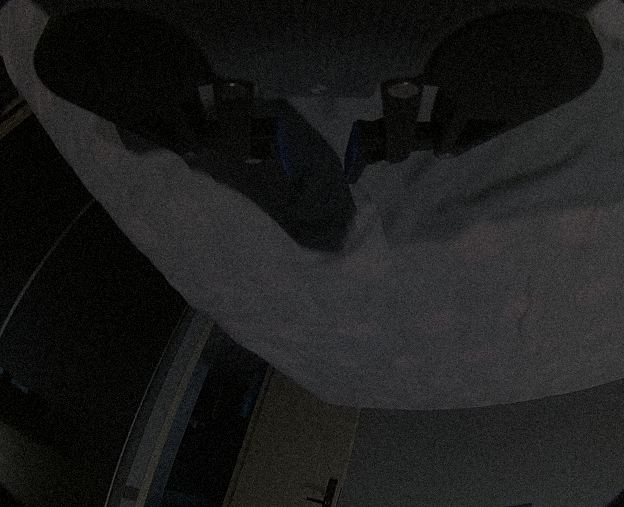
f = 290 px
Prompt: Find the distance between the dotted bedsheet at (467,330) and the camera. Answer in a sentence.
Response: The estimated depth of the dotted bedsheet at (467,330) from the camera is 0.447 metres.

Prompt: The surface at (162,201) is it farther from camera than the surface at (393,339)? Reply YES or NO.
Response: NO

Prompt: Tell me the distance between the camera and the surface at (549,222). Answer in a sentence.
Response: The estimated depth of the surface at (549,222) from the camera is 0.257 metres.

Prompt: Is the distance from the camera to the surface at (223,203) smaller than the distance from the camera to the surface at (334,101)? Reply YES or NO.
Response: NO

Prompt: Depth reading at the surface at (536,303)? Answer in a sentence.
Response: The surface at (536,303) appears at a camera distance of 0.355 metres.

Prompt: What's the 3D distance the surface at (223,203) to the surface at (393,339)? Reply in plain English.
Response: Straight-line distance, the surface at (223,203) to the surface at (393,339): 0.387 metres.

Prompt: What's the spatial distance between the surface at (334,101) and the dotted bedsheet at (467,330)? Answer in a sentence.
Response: The segment joining the surface at (334,101) and the dotted bedsheet at (467,330) has a length of 0.429 metres.

